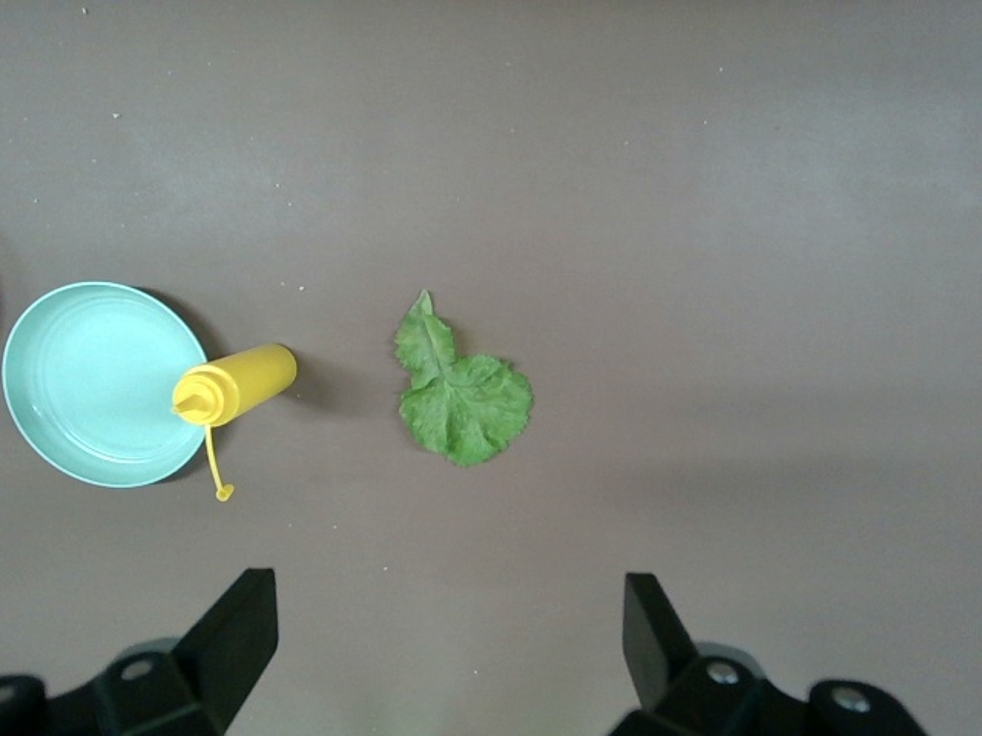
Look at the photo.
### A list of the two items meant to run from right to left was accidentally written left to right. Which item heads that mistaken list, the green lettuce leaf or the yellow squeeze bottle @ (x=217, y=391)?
the yellow squeeze bottle

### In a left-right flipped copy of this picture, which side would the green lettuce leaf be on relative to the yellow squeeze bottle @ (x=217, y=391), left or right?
left

